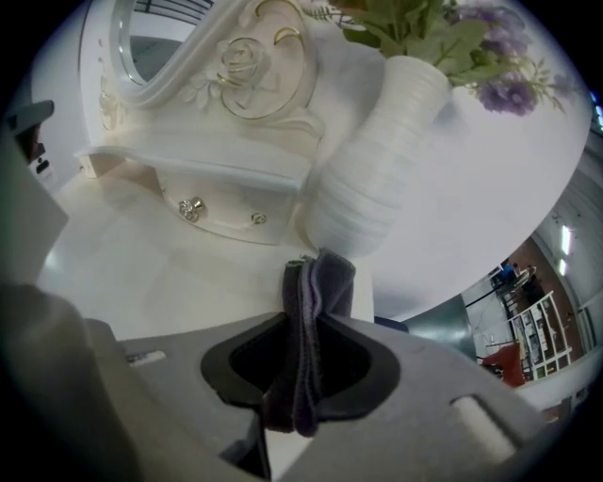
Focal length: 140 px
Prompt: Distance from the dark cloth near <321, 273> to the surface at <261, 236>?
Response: 2.8 inches

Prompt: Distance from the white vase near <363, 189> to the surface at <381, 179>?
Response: 0.6 inches

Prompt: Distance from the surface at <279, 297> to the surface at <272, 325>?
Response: 1.8 inches

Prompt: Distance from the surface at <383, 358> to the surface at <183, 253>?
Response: 7.3 inches

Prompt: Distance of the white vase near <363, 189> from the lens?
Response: 4.1 inches

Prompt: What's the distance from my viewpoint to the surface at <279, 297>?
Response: 5.0 inches

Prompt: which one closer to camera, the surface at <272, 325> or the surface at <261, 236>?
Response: the surface at <272, 325>

